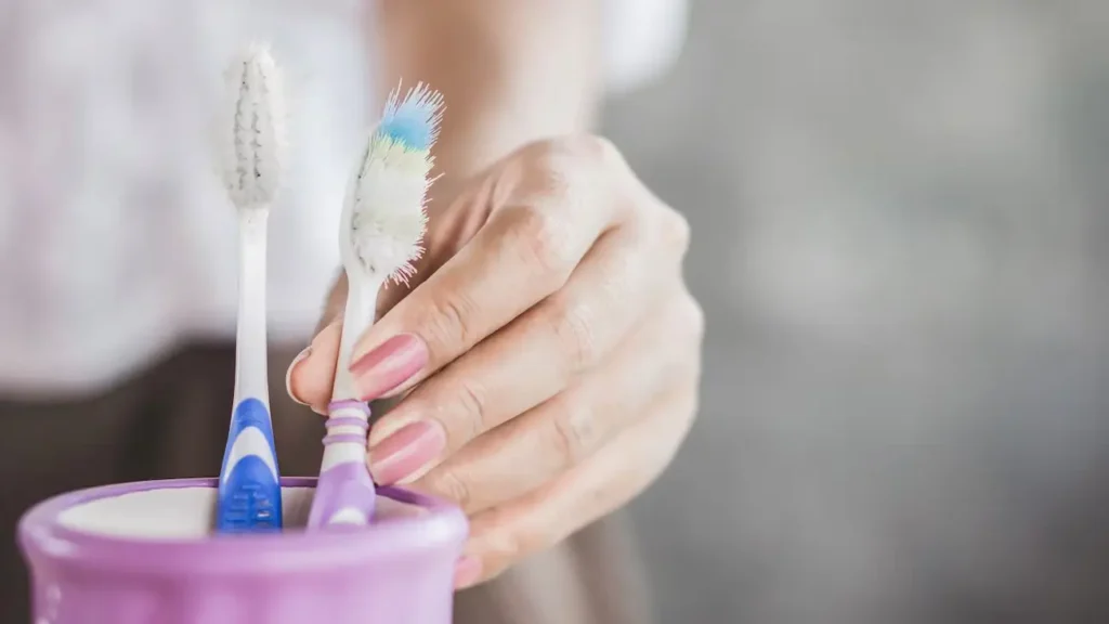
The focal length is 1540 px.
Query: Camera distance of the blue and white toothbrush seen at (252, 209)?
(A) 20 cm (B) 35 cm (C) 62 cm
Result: (B)
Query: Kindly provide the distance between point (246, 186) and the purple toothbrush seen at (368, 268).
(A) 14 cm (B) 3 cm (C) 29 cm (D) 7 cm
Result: (B)
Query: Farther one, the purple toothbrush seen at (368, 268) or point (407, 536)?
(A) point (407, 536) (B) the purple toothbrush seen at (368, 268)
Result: (B)
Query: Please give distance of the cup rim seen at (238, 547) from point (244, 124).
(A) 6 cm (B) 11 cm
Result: (B)
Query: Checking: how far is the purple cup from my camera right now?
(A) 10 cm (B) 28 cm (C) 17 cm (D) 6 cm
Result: (B)
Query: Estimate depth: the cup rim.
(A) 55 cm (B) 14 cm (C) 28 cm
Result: (C)
